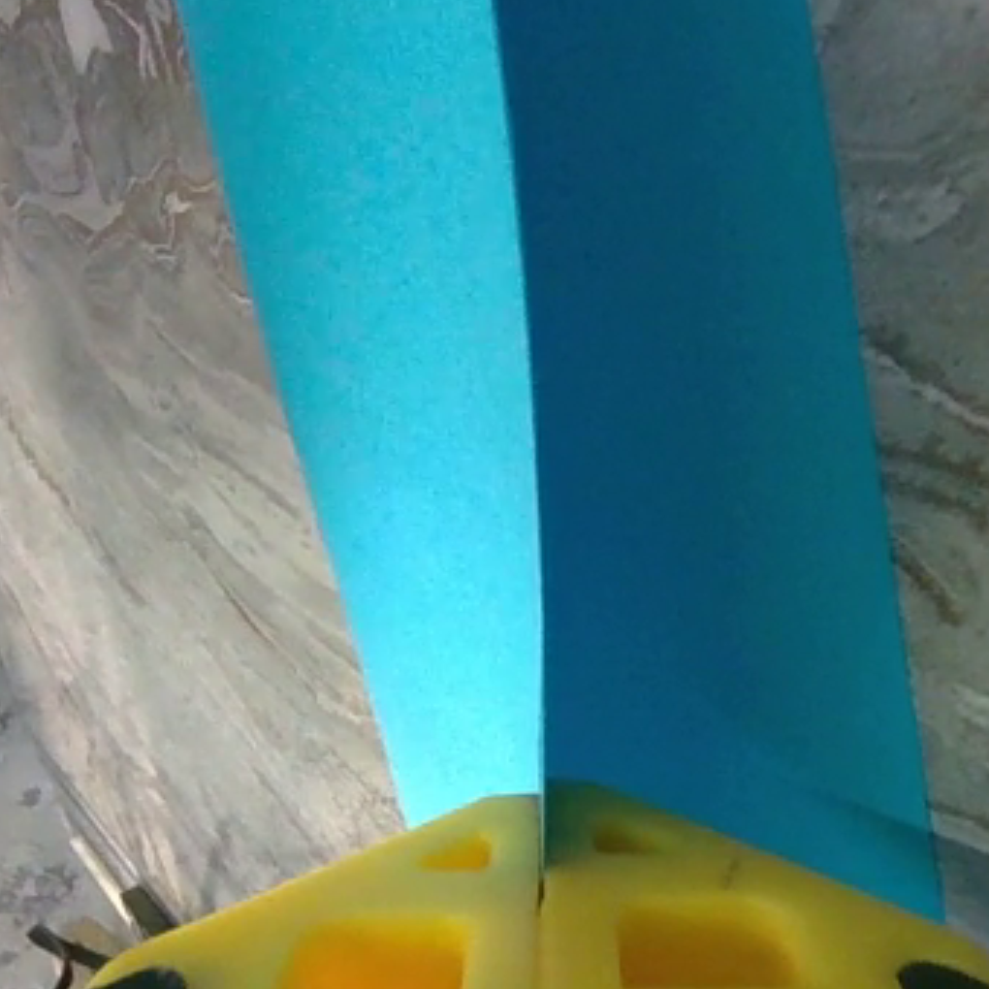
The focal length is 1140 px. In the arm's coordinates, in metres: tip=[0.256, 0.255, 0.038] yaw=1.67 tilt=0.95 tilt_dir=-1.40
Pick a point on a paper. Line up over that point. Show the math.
Paper: at (557, 298)
Where the gripper would land: (743, 721)
Gap right in the image ≈ -0.008 m
Gap up in the image ≈ 0.044 m
Image right, in the arm's axes = (cos(yaw), sin(yaw)) = (cos(1.67), sin(1.67)) = (-0.099, 0.995)
Image up, in the arm's axes = (-sin(yaw), cos(yaw)) = (-0.995, -0.099)
Move = gap right × image right + gap up × image up = -0.008 × (-0.099, 0.995) + 0.044 × (-0.995, -0.099) = (-0.043, -0.012) m
Goal = tip + move = (0.256, 0.255) + (-0.043, -0.012) = (0.213, 0.243) m
Length of the move = √((-0.043)² + (-0.012)²) = 0.045 m
Lined up to begin with (within 0.02 m)? 0.045 ≥ 0.02, so no
